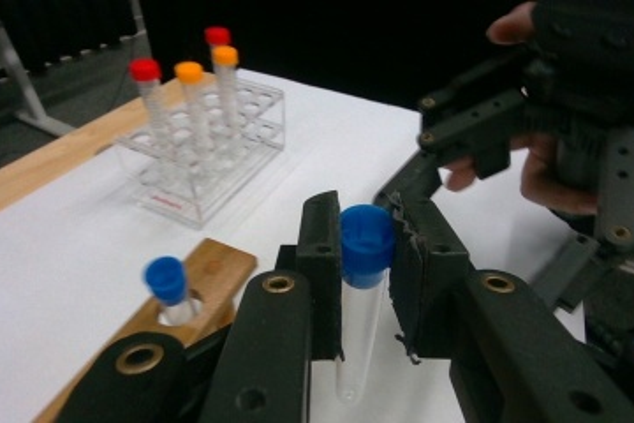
versus the red cap @ [143, 66], the blue cap @ [164, 272] in camera depth: closer
Vertical direction in the photo, the blue cap @ [164, 272] to the red cap @ [143, 66]: up.
To bring the blue cap @ [164, 272] to the horizontal middle of the image, push it to the right.
